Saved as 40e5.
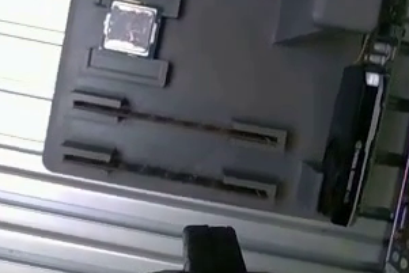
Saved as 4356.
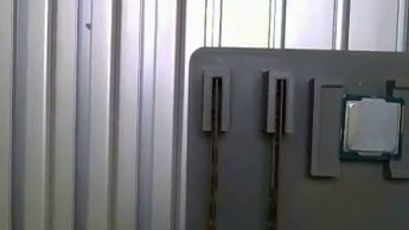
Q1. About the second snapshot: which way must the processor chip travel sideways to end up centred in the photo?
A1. Left

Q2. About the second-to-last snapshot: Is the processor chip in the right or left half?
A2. Left

